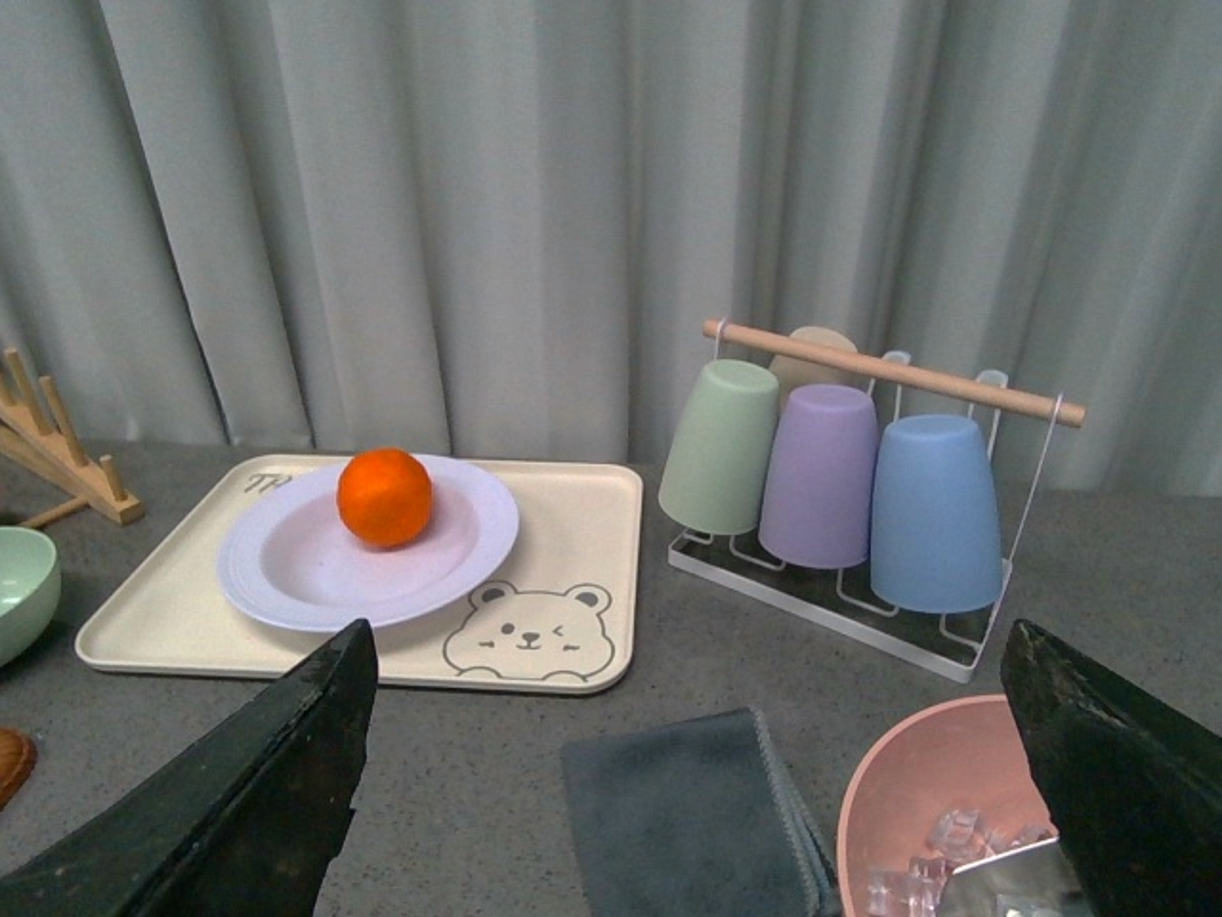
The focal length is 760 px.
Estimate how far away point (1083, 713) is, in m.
0.084
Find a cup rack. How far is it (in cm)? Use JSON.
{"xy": [833, 600], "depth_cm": 54.9}
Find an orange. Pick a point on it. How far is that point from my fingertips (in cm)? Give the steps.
Where the fingertips would meet: pixel (671, 638), depth ≈ 10.0 cm
Orange: pixel (384, 495), depth ≈ 58.0 cm
Forward = object depth - fingertip depth = 58.0 - 10.0 = 48.0 cm
Right of the fingertips ≈ -18.1 cm
Down from the fingertips ≈ -0.1 cm
Total distance = sqrt(forward^2 + right^2 + down^2) = sqrt(48.0^2 + (-18.1)^2 + (-0.1)^2) = 51.3 cm
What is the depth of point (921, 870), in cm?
35.0
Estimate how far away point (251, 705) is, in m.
0.081
